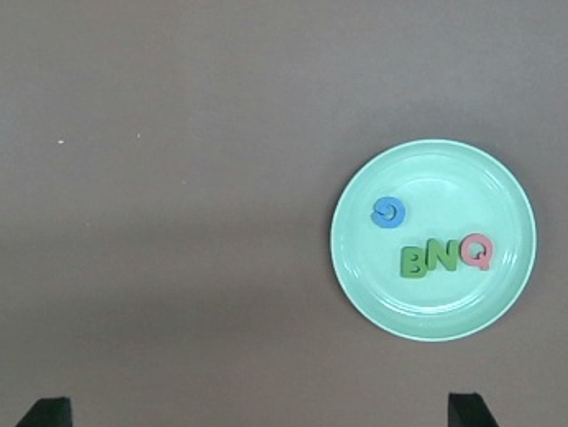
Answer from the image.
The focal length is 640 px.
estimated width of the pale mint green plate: 20 cm
